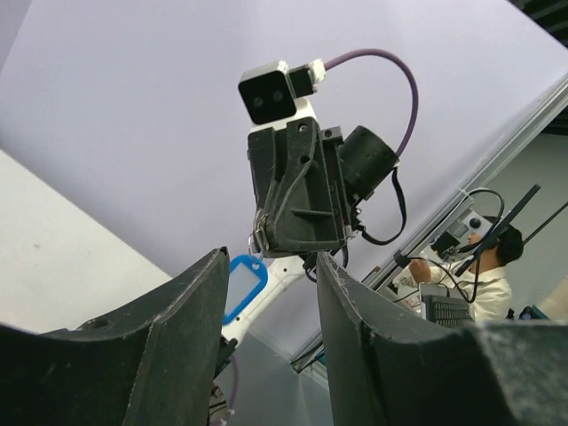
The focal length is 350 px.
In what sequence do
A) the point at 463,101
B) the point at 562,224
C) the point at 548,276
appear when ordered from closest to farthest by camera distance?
the point at 463,101 → the point at 548,276 → the point at 562,224

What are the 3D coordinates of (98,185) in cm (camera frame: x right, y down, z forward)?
(-47.3, -8.0, 89.1)

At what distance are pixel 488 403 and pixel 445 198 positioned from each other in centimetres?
84.4

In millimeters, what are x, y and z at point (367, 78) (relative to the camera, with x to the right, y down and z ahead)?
(185, -298, 748)

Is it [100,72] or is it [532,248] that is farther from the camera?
[532,248]

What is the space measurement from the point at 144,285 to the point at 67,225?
21.5cm

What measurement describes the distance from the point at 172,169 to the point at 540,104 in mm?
822

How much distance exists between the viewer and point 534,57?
70.1cm

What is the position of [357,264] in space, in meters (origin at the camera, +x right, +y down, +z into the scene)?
(0.188, 0.118, 0.873)

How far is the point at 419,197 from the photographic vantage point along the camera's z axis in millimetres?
804

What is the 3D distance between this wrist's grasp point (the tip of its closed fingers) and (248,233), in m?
0.734

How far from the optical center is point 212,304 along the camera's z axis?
0.118 metres

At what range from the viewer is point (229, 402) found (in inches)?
26.96

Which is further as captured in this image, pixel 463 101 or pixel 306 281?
pixel 306 281

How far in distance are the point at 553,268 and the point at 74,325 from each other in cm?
343.6

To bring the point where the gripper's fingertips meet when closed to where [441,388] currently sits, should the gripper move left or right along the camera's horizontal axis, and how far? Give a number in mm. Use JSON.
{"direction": "right", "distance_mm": 22}

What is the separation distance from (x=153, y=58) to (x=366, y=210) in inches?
23.83

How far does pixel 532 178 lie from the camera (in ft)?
11.870

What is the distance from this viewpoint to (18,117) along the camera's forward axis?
868mm

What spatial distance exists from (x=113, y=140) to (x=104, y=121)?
5.0 cm

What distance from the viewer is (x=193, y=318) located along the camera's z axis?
0.309ft

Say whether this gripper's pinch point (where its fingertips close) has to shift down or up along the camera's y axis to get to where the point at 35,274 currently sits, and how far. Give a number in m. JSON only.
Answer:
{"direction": "down", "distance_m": 0.087}

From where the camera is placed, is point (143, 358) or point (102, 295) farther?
point (102, 295)

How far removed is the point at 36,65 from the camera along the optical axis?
2.710 feet

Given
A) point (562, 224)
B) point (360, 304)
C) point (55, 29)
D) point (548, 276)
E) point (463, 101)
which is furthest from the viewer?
point (562, 224)

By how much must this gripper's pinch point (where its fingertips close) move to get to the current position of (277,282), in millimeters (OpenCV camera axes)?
(-3, 98, 463)

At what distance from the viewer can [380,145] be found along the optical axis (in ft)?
1.099
